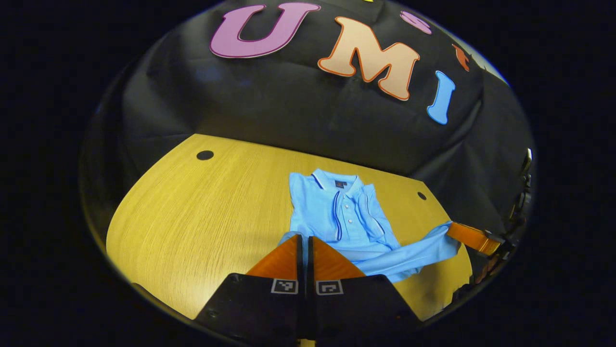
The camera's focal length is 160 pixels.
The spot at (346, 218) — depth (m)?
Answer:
0.316m
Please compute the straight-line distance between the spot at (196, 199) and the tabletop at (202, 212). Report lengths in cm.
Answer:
4.1cm
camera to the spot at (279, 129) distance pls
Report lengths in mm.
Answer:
461mm
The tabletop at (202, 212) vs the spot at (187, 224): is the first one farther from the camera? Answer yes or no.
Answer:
yes
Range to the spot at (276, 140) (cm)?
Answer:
48.9cm
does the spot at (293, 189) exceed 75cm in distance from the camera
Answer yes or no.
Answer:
no
